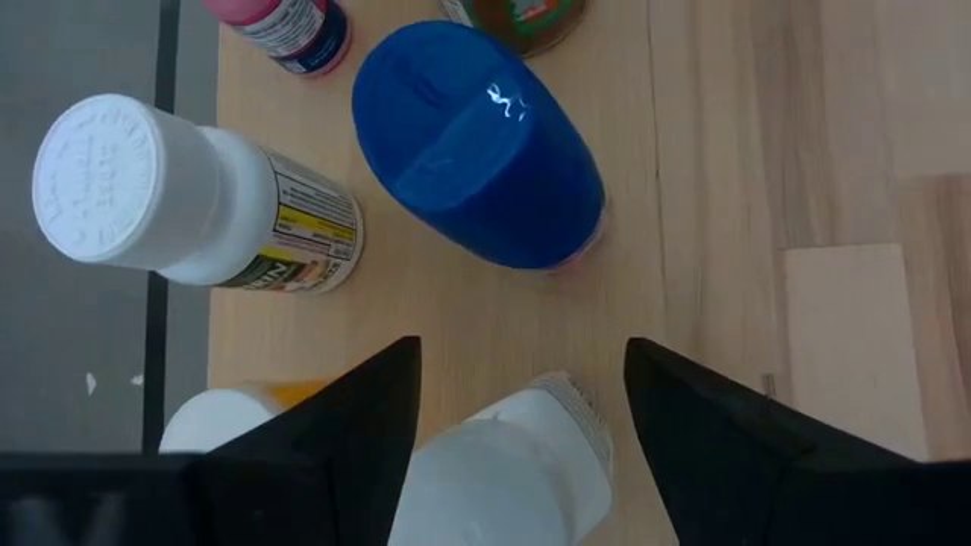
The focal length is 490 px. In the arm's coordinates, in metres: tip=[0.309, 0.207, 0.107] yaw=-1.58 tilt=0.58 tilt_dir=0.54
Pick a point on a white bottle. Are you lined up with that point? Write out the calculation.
White bottle: pixel (509, 470)
Going straight down, the gripper lands at: (583, 356)
Error right in the picture ≈ -0.004 m
Error up in the picture ≈ -0.022 m
Picture right, in the arm's axes = (cos(yaw), sin(yaw)) = (cos(-1.58), sin(-1.58)) = (-0.009, -1.000)
Picture up, in the arm's axes = (-sin(yaw), cos(yaw)) = (1.000, -0.009)
Move = error right * picture right + error up * picture up = -0.004 * (-0.009, -1.000) + (-0.022) * (1.000, -0.009) = (-0.022, 0.004) m
New position = tip + move = (0.309, 0.207) + (-0.022, 0.004) = (0.287, 0.211) m
Length of the move = sqrt((-0.022)^2 + 0.004^2) = 0.022 m
Lined up (within 0.02 m)? 0.022 >= 0.02, so no
